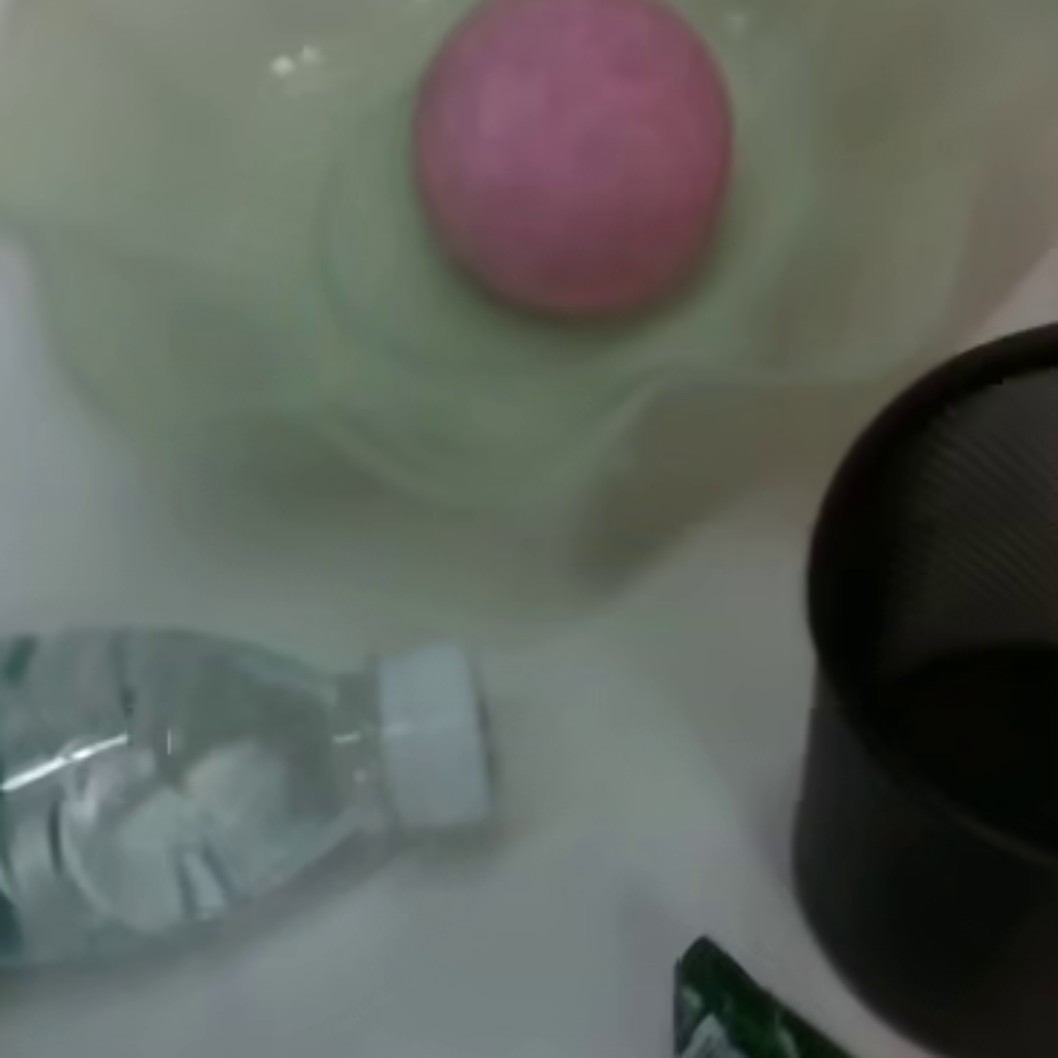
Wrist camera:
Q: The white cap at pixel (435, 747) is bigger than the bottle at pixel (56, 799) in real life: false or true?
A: false
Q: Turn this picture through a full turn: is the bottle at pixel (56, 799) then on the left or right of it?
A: left
